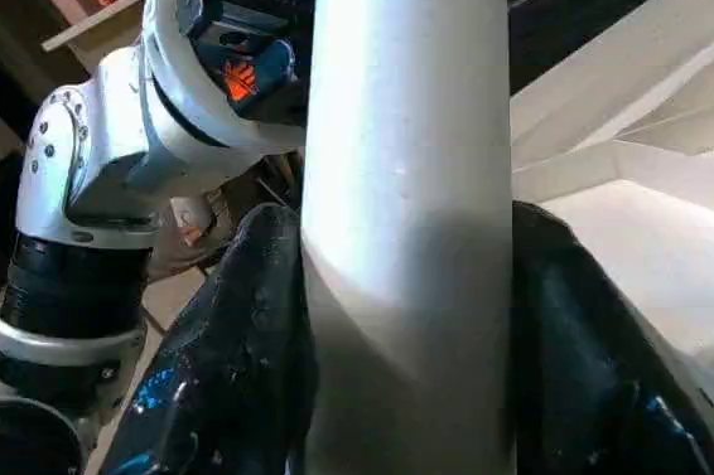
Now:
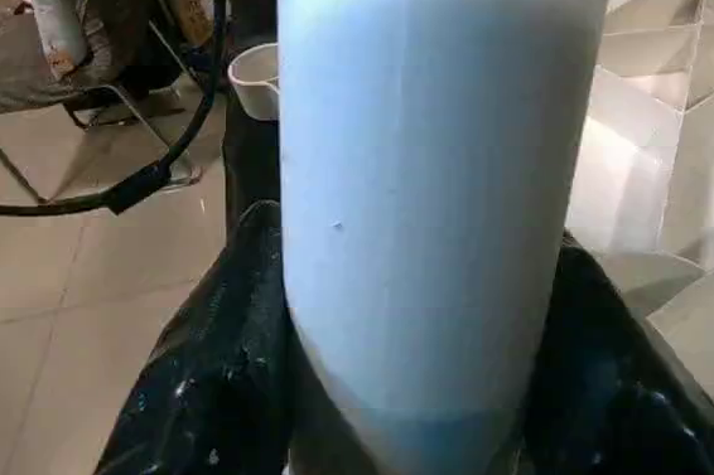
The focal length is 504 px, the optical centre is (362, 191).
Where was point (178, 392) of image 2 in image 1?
on the gripper
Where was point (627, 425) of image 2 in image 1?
on the gripper
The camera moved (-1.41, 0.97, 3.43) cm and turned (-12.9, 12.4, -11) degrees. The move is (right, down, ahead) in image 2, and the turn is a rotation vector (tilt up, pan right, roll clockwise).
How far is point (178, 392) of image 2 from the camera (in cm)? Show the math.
In image 1: it moves with the camera, so can't triangulate
Estimated depth: about 5.9 cm
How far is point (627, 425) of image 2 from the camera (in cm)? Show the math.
In image 1: it moves with the camera, so can't triangulate
Estimated depth: about 6.4 cm
